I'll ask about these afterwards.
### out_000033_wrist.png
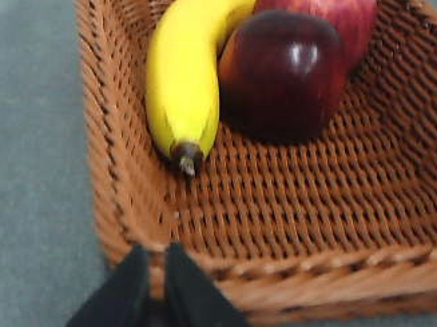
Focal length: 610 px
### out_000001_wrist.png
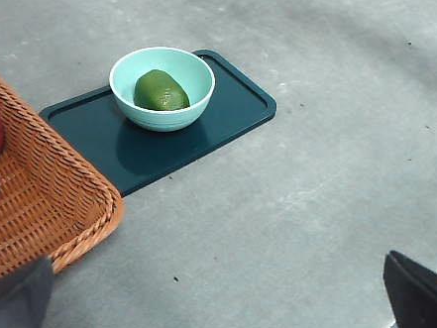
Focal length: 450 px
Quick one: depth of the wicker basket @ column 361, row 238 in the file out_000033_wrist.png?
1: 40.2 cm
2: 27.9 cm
2: 27.9 cm
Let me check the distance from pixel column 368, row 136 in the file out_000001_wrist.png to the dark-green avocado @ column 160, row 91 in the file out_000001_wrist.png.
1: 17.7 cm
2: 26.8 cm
2: 26.8 cm
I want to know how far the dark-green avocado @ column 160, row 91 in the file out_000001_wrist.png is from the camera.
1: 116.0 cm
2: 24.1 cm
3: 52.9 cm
3: 52.9 cm
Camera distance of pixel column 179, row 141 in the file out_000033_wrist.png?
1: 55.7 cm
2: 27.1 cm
2: 27.1 cm
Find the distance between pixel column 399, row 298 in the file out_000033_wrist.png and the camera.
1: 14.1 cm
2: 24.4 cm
2: 24.4 cm
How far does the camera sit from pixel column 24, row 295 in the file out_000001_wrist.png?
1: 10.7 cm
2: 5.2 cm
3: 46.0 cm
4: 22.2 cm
1: 10.7 cm
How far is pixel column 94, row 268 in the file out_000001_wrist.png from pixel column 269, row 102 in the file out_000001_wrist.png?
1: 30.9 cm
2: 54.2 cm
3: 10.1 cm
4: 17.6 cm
1: 30.9 cm
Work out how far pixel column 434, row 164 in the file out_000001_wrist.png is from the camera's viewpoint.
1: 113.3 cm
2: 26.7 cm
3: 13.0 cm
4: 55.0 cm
4: 55.0 cm
